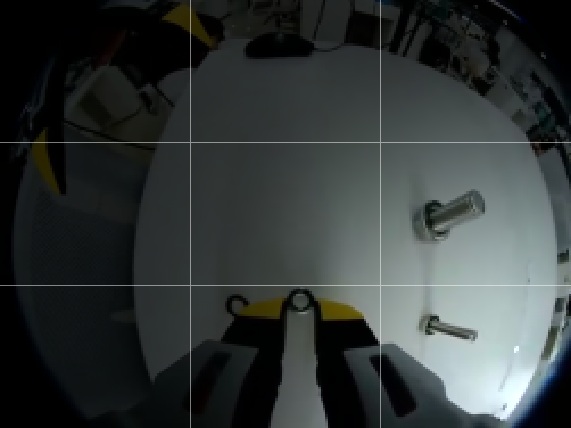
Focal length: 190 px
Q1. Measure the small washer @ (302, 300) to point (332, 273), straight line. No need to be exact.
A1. ~3 centimeters

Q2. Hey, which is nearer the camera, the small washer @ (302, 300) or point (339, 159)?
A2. the small washer @ (302, 300)

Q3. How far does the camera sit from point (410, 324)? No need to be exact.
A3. ~12 centimeters

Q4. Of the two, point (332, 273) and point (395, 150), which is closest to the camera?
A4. point (332, 273)

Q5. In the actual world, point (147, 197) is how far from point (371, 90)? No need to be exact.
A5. ~29 centimeters

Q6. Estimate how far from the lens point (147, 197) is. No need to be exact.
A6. ~15 centimeters

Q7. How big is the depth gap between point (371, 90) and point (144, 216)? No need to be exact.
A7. ~4 centimeters

